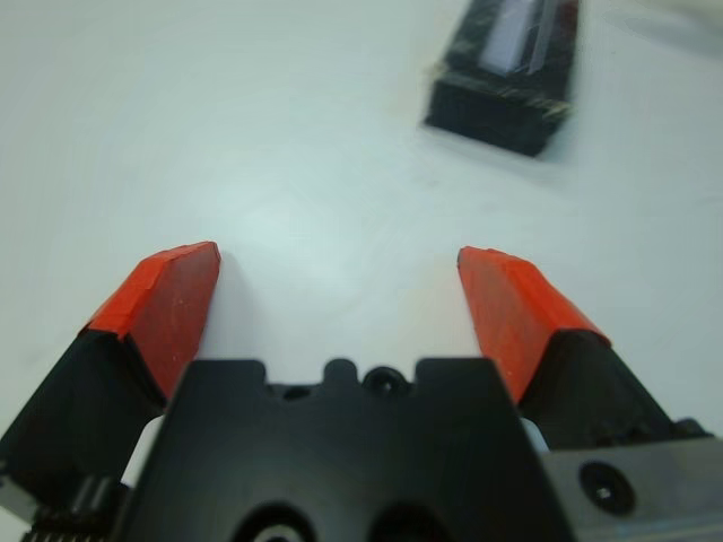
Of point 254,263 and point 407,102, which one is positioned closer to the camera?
point 254,263

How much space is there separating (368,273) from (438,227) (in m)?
0.038

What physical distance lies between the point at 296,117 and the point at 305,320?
107 mm

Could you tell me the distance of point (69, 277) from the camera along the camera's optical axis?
0.120 meters

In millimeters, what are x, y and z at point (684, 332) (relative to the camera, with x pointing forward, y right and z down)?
(125, 129, 18)

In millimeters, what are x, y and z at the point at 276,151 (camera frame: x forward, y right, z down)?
(156, -30, -61)

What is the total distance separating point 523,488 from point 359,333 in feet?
0.252

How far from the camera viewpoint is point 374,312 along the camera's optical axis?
0.121 meters

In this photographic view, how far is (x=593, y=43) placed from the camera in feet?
0.745

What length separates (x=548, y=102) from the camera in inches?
5.59

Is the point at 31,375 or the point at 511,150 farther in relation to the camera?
the point at 511,150

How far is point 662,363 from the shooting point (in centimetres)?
11.9

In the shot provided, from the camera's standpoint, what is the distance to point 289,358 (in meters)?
0.111

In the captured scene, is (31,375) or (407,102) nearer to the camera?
(31,375)

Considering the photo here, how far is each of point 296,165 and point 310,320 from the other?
0.246 ft

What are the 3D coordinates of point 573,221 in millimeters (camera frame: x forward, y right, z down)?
(147, 101, -28)

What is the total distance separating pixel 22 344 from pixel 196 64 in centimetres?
15.8

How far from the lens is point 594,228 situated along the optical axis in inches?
5.76

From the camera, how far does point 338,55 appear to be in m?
0.196

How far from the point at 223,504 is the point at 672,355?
15.6 cm

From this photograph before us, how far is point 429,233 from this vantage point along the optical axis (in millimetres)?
139
